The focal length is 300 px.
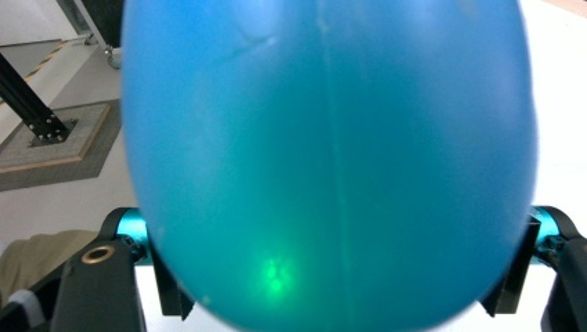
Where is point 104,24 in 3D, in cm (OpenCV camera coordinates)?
(-105.2, -79.1, 166.7)

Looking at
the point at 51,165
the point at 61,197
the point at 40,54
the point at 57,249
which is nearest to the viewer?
the point at 57,249

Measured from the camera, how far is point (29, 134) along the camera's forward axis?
4.749 ft

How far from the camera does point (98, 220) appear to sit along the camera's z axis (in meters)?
1.068

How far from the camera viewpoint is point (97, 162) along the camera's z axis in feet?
4.235

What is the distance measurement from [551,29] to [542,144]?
0.231 m

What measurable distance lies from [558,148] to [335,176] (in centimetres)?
26.5

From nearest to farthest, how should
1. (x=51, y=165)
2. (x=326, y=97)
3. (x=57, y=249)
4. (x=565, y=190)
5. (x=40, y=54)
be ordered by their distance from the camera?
(x=326, y=97), (x=565, y=190), (x=57, y=249), (x=51, y=165), (x=40, y=54)

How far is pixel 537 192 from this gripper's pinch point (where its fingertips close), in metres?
0.182

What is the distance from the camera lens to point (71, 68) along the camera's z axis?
197.8 centimetres

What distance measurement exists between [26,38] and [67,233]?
2908 mm

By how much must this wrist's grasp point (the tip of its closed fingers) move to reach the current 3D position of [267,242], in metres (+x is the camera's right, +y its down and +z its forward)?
(-0.013, 0.007, -0.058)

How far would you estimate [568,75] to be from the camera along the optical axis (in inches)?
11.65

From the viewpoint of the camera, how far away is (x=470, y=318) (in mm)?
153

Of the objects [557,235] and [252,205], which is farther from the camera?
[557,235]

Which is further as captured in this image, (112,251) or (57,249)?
(57,249)

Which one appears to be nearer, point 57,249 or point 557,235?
point 557,235

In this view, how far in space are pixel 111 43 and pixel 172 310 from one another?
6.859 ft

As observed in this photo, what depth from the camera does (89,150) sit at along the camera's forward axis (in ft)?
4.452

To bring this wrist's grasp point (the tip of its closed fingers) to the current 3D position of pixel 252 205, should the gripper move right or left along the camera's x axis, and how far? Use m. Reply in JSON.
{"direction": "left", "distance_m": 0.016}

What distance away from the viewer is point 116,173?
123.2 cm

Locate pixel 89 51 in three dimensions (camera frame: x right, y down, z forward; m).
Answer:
(-1.459, -0.816, 2.140)

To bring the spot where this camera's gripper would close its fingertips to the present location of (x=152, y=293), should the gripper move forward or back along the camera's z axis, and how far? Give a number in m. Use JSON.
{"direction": "forward", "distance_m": 0.070}

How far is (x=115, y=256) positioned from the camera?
73mm

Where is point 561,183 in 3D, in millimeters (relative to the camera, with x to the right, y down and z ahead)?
(186, 12, 207)

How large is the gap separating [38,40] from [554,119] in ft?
10.572

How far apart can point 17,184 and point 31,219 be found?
251 mm
